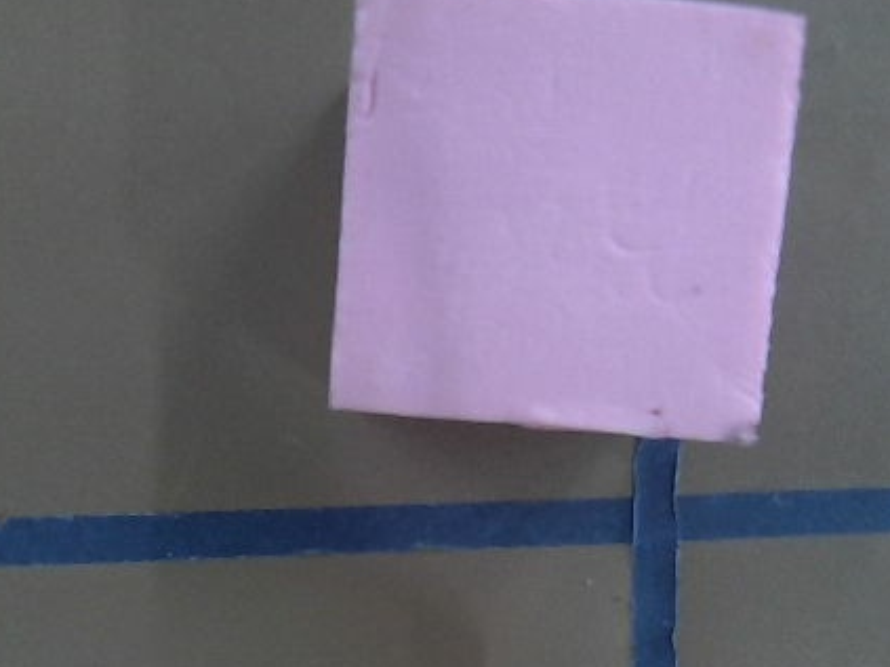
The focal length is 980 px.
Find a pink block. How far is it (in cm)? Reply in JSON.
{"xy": [567, 154], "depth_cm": 13.6}
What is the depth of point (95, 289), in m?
0.189
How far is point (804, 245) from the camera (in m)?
0.200
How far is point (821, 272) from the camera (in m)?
0.201
